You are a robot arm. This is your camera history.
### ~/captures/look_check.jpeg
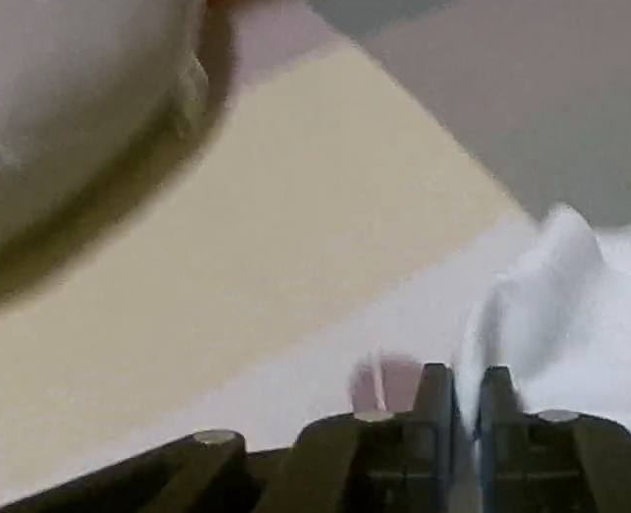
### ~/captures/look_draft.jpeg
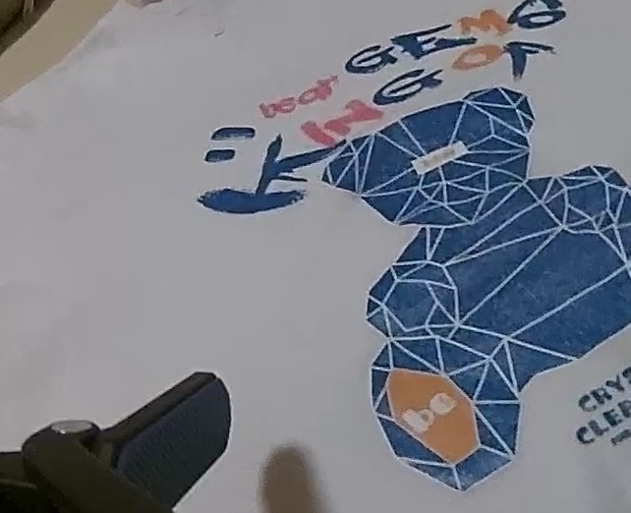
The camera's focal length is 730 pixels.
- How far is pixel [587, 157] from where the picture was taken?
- 7.8 in
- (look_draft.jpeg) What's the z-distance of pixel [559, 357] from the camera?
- 6.3 in
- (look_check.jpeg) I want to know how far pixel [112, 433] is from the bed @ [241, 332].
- 1.8 in
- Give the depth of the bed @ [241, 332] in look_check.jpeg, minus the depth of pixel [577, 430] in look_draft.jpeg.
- 2.1 in
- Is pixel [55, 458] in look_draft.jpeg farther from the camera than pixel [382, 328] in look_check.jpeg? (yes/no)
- no
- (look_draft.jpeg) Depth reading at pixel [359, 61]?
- 10.6 in
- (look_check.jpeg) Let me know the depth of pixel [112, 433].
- 7.4 in
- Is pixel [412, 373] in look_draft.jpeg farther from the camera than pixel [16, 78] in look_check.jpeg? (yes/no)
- no
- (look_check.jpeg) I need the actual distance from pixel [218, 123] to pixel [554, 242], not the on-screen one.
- 5.8 in
